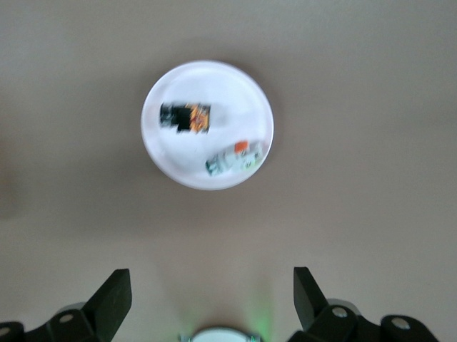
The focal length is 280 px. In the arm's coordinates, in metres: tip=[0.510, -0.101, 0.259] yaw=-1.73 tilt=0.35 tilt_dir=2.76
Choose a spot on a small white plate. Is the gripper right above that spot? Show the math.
Small white plate: at (240, 114)
Where the gripper would land: (235, 132)
Error right in the picture ≈ 0.008 m
Error up in the picture ≈ 0.027 m
Picture right, in the arm's axes = (cos(yaw), sin(yaw)) = (cos(-1.73), sin(-1.73)) = (-0.159, -0.987)
Picture up, in the arm's axes = (-sin(yaw), cos(yaw)) = (0.987, -0.159)
Move = error right · picture right + error up · picture up = 0.008 · (-0.159, -0.987) + 0.027 · (0.987, -0.159) = (0.025, -0.012) m
Target = tip + move = (0.510, -0.101) + (0.025, -0.012) = (0.535, -0.113) m
Distance to move = √(0.025² + (-0.012)²) = 0.028 m
Lined up (within 0.02 m)? 0.028 ≥ 0.02, so no
